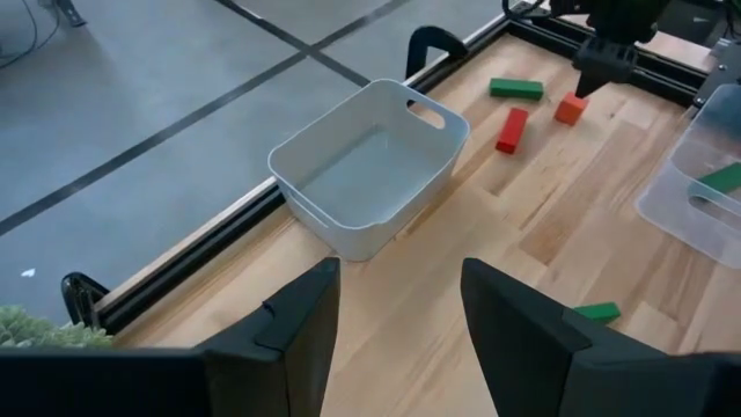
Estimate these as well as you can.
To bring the spiky green plant to the long red block @ (511, 134), is the motion to the right or to the left in the image? Answer in JSON.
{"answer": "right"}
Quick check: if the gripper pushes 5 cm straight ahead, do the fingertips go beyond the spiky green plant? Answer in JSON.
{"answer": false}
Destination is the long red block @ (511, 134). Moving the spiky green plant there: closer to the camera or farther from the camera? Answer in JSON.
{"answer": "farther"}
Which vertical direction in the image leads the gripper toward the spiky green plant? Answer in JSON.
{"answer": "down"}
